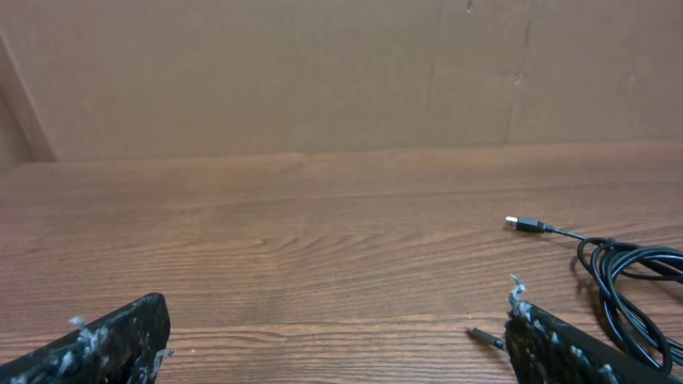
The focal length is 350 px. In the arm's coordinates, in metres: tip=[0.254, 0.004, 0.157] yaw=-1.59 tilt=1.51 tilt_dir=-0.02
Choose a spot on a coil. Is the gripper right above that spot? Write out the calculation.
Coil: at (630, 278)
Where the gripper would land: below the image
Offset right in the image ≈ 0.275 m
Offset up in the image ≈ 0.180 m
Image right, in the arm's axes = (cos(yaw), sin(yaw)) = (cos(-1.59), sin(-1.59)) = (-0.019, -1.000)
Image up, in the arm's axes = (-sin(yaw), cos(yaw)) = (1.000, -0.019)
Move = offset right × image right + offset up × image up = 0.275 × (-0.019, -1.000) + 0.180 × (1.000, -0.019) = (0.175, -0.278) m
New position = tip + move = (0.254, 0.004) + (0.175, -0.278) = (0.429, -0.274) m
Length of the move = √(0.175² + (-0.278)²) = 0.328 m
Lined up (within 0.02 m)? 0.328 ≥ 0.02, so no
